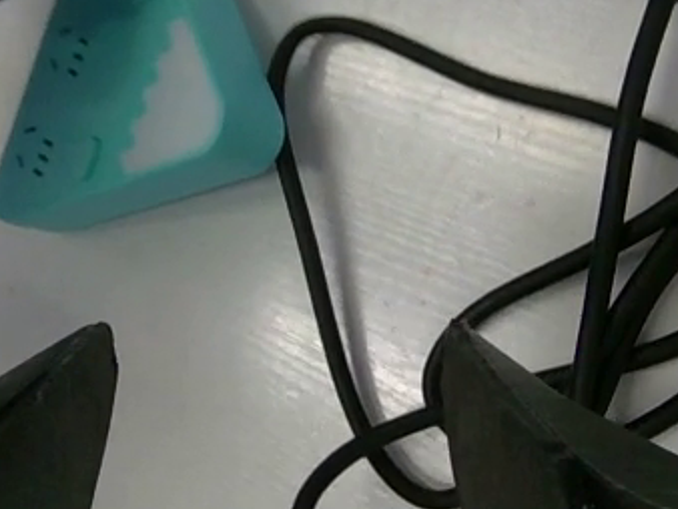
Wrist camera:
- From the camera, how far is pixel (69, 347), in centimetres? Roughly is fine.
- 13 cm
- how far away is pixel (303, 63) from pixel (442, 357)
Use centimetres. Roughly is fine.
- 12 cm
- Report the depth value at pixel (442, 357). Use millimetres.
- 268 mm
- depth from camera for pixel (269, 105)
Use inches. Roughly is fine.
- 11 in
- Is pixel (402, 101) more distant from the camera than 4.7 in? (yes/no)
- yes
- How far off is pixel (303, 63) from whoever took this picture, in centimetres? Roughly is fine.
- 29 cm
